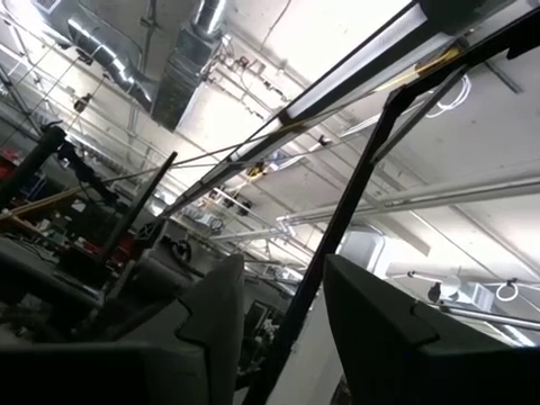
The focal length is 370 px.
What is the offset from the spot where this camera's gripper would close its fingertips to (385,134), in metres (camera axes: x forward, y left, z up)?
(0.890, -0.305, 0.204)

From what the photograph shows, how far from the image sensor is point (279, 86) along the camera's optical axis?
3.01m

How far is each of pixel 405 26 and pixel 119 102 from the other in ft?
13.52

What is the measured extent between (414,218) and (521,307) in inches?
64.10

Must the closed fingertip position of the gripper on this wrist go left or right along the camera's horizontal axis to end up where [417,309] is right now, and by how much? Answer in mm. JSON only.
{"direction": "right", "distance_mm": 23}

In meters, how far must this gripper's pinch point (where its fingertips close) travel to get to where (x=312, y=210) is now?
4.69

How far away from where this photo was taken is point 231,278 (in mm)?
87

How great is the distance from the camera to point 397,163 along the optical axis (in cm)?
336.3

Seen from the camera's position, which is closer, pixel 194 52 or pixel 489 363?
pixel 489 363

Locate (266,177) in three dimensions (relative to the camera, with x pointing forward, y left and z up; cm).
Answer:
(469.8, 5.9, 32.5)

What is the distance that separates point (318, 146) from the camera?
354.9 cm

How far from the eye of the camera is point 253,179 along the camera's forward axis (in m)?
4.82

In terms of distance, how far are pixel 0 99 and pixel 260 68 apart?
4.18 meters

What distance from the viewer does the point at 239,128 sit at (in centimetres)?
383.0

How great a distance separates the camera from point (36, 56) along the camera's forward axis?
4.42 meters

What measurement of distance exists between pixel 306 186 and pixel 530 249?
2.26 m

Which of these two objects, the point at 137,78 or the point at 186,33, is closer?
the point at 186,33

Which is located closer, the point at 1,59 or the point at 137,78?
the point at 137,78

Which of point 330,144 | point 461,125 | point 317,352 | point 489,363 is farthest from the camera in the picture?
point 317,352

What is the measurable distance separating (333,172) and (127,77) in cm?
233.6

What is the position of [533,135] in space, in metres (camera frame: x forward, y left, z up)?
(2.440, -1.716, 0.436)

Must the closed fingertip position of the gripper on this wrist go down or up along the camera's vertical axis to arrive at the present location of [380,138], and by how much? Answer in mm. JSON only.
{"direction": "up", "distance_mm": 191}

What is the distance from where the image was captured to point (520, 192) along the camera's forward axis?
2772 millimetres

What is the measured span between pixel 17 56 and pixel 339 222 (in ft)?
17.33

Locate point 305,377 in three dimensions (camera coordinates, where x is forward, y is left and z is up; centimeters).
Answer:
(404.7, -38.9, -195.0)

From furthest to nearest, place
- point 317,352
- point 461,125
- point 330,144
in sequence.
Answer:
point 317,352, point 330,144, point 461,125

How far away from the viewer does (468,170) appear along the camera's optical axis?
2991 millimetres
